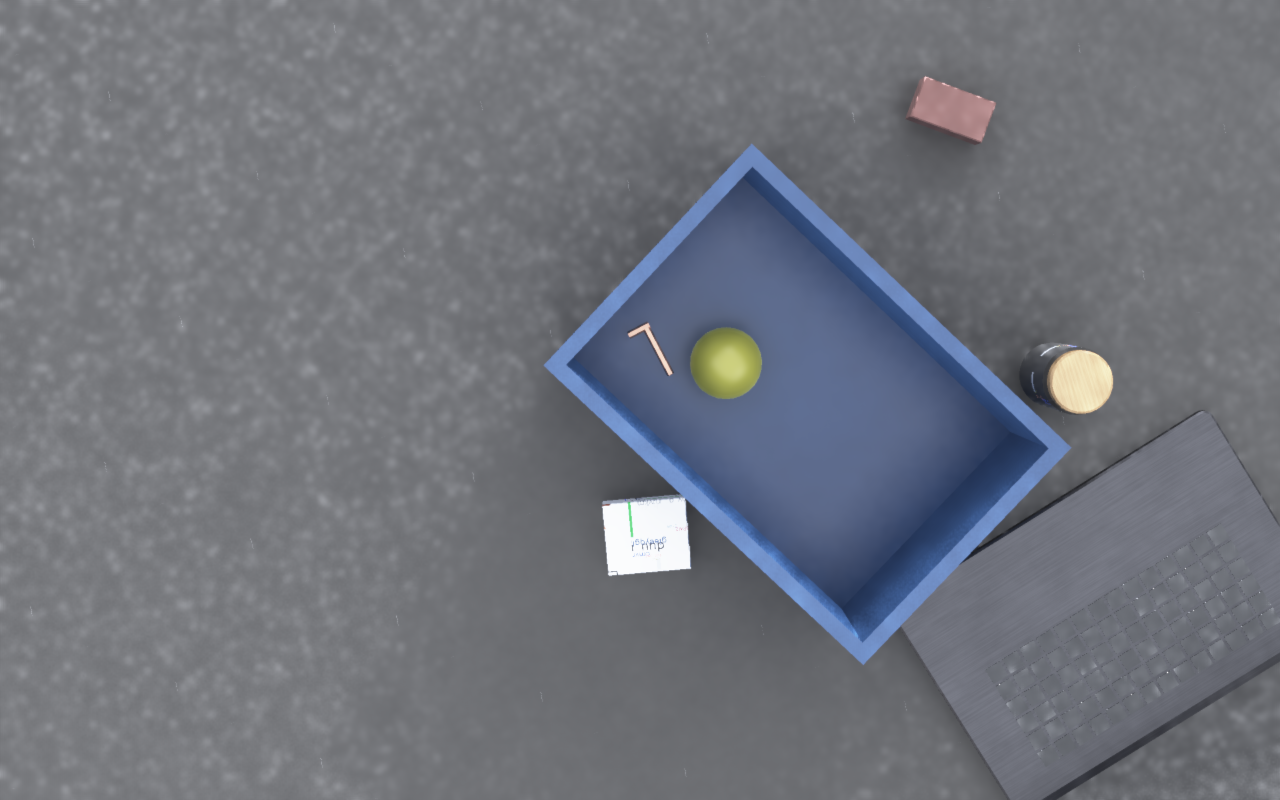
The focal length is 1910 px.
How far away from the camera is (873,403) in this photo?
1.807 meters

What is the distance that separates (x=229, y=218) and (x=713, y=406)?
49.0cm

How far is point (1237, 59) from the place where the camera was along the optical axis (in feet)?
5.873

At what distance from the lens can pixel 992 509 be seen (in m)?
1.647

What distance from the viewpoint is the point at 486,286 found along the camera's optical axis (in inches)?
70.92

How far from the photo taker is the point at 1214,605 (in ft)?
5.945

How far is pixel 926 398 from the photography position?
5.930 ft

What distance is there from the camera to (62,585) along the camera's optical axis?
1819 mm

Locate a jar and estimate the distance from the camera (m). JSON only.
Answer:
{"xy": [1066, 378], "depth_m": 1.681}

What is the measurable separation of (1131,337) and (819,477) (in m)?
0.324

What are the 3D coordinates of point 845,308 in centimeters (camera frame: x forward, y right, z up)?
(180.1, 19.4, 8.6)

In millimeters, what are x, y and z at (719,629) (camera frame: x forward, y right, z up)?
(1825, 76, -220)

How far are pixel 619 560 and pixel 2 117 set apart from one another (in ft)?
2.339

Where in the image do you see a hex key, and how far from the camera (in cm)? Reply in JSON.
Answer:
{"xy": [654, 345], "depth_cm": 179.6}

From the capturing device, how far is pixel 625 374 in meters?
1.805

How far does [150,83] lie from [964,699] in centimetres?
96.5
